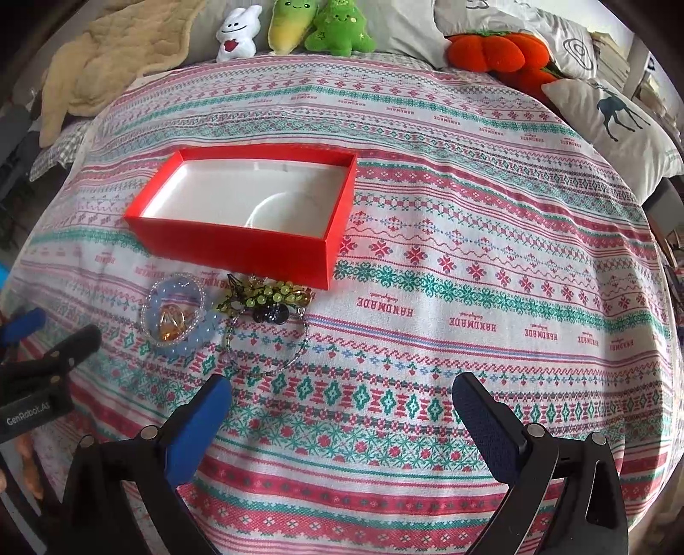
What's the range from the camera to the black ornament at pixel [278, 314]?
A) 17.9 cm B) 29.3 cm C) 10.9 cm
A
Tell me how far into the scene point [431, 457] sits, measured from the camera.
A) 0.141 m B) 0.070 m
A
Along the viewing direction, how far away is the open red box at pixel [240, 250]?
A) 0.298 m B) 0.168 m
B
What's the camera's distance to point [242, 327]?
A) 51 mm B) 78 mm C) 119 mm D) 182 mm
D
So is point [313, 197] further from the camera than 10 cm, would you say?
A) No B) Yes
B
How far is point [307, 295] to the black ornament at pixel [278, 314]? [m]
0.024 m
